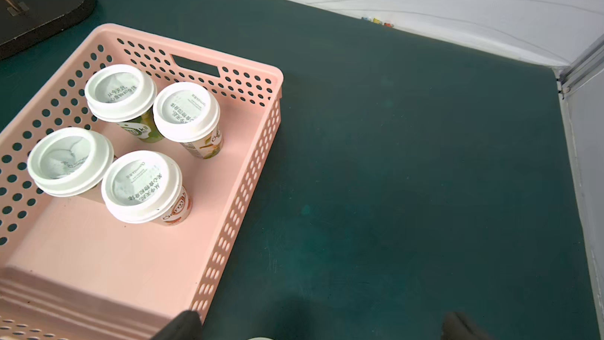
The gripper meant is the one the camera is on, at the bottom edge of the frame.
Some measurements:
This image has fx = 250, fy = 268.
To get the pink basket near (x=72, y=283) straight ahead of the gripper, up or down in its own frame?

down

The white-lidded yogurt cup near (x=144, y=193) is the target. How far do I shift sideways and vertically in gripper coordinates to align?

left by 17.9 cm, then down by 3.5 cm

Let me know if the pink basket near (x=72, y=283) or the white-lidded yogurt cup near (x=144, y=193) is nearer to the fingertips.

the white-lidded yogurt cup

